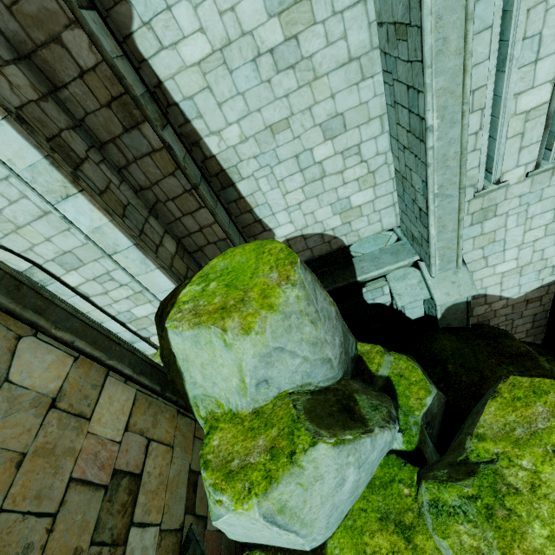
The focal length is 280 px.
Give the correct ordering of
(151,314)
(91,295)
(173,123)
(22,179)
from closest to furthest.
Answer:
1. (22,179)
2. (173,123)
3. (91,295)
4. (151,314)

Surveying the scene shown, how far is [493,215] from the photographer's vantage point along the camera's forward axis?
563 cm

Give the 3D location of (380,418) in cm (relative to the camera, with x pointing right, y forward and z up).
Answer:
(131, 354, -180)

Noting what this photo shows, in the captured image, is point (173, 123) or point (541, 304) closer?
point (173, 123)

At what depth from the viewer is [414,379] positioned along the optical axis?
456 centimetres

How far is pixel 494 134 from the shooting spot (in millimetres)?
4613

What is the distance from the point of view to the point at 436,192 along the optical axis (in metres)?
4.51

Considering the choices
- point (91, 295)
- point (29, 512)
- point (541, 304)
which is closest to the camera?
point (29, 512)

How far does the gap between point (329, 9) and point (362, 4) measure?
0.48 m

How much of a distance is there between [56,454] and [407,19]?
576 centimetres

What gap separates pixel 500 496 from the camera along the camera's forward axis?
270cm

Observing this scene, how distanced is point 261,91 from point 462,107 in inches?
119

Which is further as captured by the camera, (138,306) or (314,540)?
(138,306)

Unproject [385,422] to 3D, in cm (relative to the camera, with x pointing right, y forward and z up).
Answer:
(136, 351, -184)

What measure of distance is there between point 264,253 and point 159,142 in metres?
2.64

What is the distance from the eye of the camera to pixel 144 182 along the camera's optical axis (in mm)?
4836

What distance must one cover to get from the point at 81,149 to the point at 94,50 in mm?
1248

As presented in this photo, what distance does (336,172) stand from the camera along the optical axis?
5.74m

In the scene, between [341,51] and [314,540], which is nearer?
[314,540]

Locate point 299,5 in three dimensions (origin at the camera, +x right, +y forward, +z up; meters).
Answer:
(0.32, 4.00, 3.92)

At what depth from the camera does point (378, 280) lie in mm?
6656

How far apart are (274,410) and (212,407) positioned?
0.77 m

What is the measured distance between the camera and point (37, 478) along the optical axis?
84.6 inches
